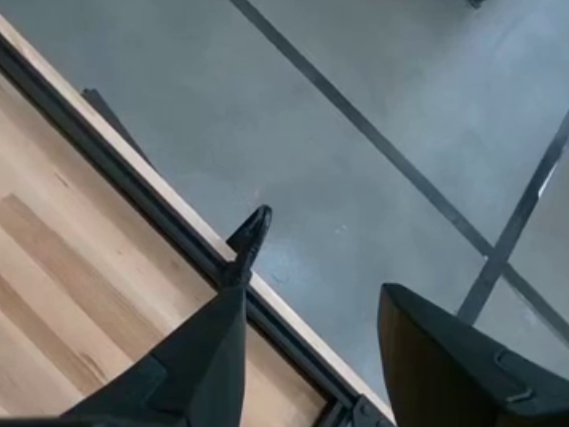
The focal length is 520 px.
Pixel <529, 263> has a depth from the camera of 201.4 centimetres.
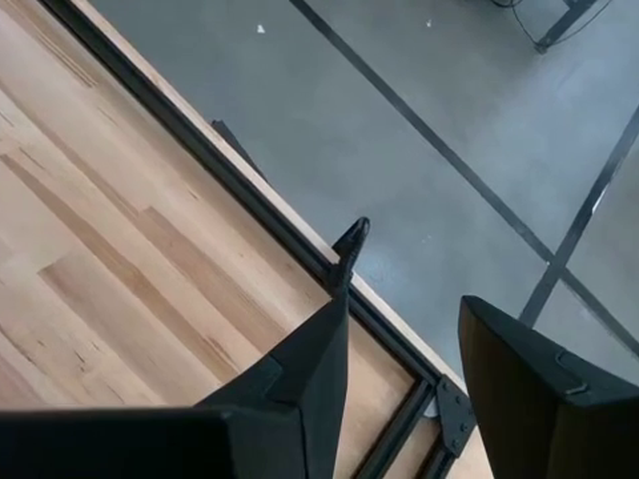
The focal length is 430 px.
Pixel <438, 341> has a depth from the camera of 146.2 centimetres.
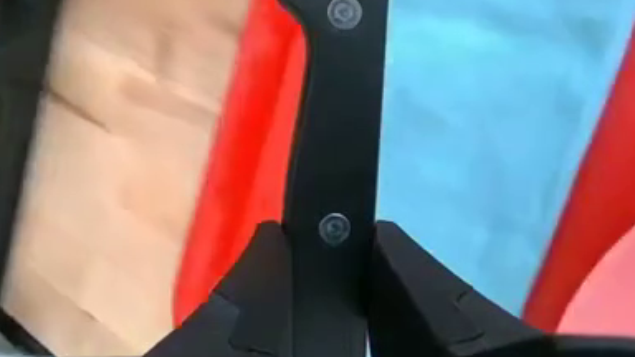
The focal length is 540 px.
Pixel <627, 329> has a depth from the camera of 21.8 centimetres.
